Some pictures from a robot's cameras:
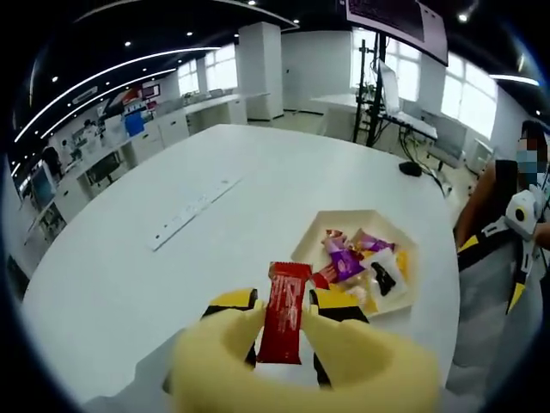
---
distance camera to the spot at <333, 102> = 179 centimeters
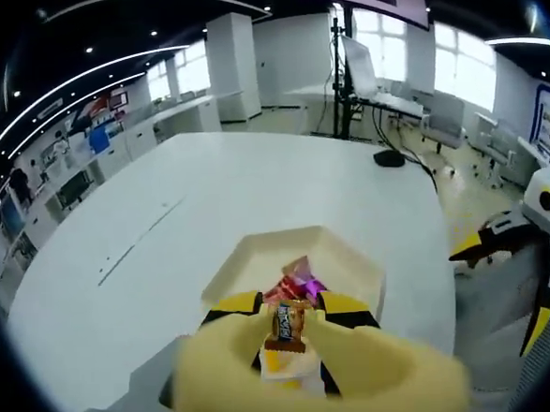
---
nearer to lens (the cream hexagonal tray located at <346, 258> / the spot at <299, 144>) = The cream hexagonal tray located at <346, 258>
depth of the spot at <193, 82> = 434 centimeters
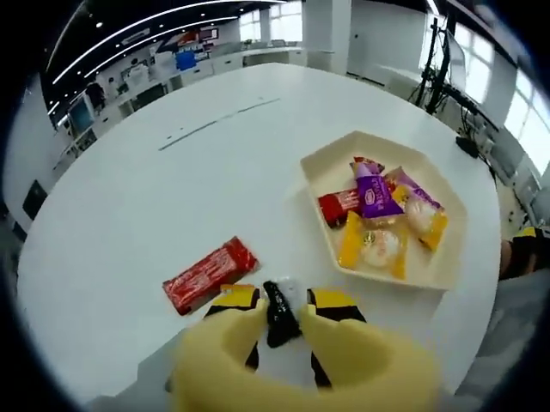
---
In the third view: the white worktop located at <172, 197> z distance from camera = 20 centimeters
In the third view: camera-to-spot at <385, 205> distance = 14 centimeters
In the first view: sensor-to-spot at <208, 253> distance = 29 centimeters
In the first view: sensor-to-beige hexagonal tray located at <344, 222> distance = 32 centimeters
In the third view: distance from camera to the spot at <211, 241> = 16 centimeters
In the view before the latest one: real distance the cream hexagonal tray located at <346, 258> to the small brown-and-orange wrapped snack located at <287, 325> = 16 centimeters
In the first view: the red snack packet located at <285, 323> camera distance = 11 centimeters
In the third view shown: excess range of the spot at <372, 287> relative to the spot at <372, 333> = 8 centimeters
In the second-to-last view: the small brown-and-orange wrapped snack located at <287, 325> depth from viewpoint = 11 centimeters
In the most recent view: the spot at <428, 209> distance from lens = 14 centimeters
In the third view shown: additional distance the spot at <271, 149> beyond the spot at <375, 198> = 10 centimeters
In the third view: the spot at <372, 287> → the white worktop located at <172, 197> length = 24 centimeters
